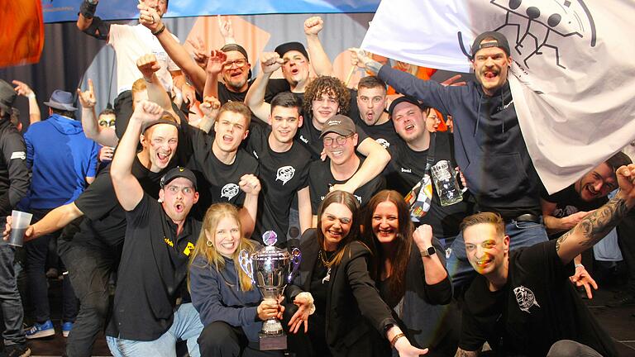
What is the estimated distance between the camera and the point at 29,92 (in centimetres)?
739

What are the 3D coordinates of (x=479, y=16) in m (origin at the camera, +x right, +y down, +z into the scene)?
(1.16, -1.16, 4.95)

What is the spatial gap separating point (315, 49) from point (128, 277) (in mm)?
2539

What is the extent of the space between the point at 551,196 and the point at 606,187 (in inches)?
17.6

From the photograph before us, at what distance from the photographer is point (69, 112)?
21.6 feet

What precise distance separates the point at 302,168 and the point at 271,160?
24 cm

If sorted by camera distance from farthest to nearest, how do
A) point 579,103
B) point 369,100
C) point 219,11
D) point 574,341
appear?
point 219,11, point 369,100, point 579,103, point 574,341

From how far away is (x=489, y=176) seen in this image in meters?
4.68

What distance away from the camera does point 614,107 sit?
14.1ft

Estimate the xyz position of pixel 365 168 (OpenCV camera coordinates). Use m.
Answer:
(0.34, -0.07, 4.90)

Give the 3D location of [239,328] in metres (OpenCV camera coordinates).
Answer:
(-0.49, 0.94, 4.35)

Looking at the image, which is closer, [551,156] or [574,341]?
[574,341]

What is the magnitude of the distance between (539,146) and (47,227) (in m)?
3.32

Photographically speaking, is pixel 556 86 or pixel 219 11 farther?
pixel 219 11

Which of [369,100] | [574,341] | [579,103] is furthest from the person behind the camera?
[369,100]

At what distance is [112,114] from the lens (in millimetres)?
7398

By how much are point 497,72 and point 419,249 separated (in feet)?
4.29

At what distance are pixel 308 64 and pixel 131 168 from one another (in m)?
2.04

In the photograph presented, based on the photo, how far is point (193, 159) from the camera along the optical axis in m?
5.08

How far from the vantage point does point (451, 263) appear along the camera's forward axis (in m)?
4.84

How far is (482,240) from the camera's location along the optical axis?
4.09 meters

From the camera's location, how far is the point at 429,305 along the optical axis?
4398 mm

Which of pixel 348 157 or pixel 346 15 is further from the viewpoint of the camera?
pixel 346 15
